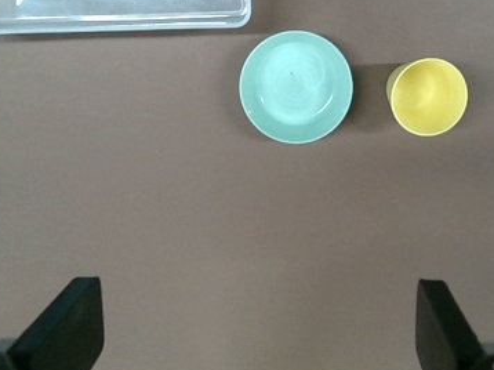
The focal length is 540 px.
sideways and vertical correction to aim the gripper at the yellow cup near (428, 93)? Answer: 15.5 centimeters right and 4.4 centimeters up
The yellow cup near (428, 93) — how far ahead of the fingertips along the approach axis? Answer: approx. 41.4 centimeters
